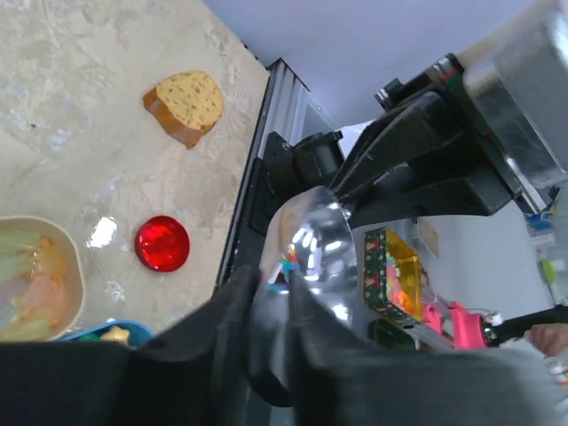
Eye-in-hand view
- Tell me which is smaller in real life, the red disc or the bread slice. Return JSON.
- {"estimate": "red disc"}
- Tell me whether the bread slice needs to go down or up in the image to reach the red disc. Return JSON.
- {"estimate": "down"}
- left or right: which way must the bread slice shift to be centred horizontally in the frame? Return JSON.
- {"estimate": "right"}
- left or right: which way should the red disc move to be centred horizontally in the shot? Return JSON.
- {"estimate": "right"}
